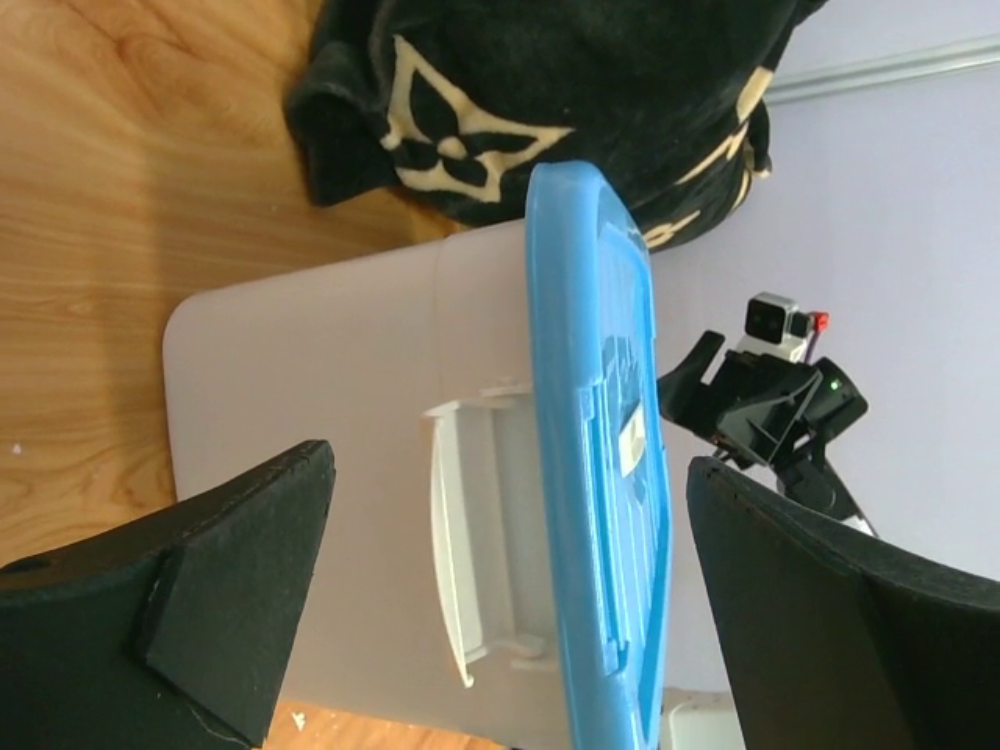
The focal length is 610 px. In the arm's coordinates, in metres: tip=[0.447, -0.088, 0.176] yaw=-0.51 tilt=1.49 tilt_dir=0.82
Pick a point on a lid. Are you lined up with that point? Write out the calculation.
Lid: at (588, 257)
Going straight down, the gripper lands at: (32, 496)
Offset right in the image ≈ 0.013 m
Offset up in the image ≈ 0.066 m
Image right, in the arm's axes = (cos(yaw), sin(yaw)) = (cos(-0.51), sin(-0.51)) = (0.873, -0.488)
Image up, in the arm's axes = (-sin(yaw), cos(yaw)) = (0.488, 0.873)
Move = offset right · image right + offset up · image up = 0.013 · (0.873, -0.488) + 0.066 · (0.488, 0.873) = (0.044, 0.051) m
Target = tip + move = (0.447, -0.088) + (0.044, 0.051) = (0.491, -0.037) m
Length of the move = √(0.044² + 0.051²) = 0.067 m
Lined up (within 0.02 m)? 0.067 ≥ 0.02, so no
